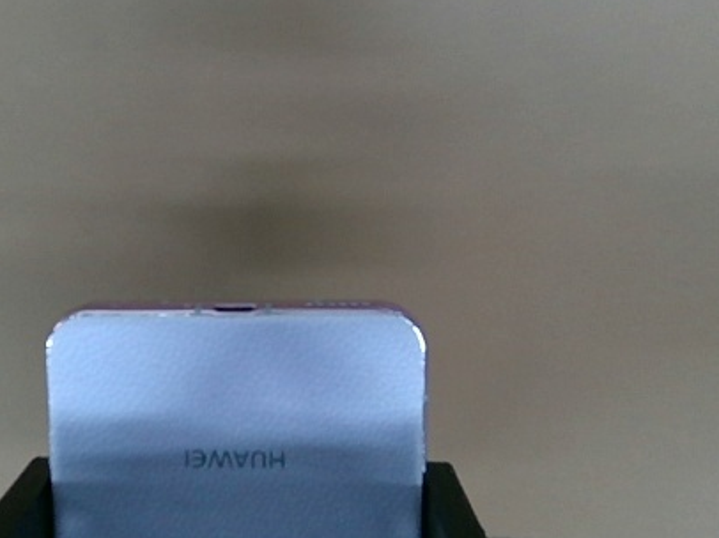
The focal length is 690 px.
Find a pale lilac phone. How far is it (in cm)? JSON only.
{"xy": [238, 443], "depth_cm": 12.8}
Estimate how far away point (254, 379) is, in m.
0.127
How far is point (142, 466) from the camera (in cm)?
12.9
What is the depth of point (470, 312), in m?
0.346
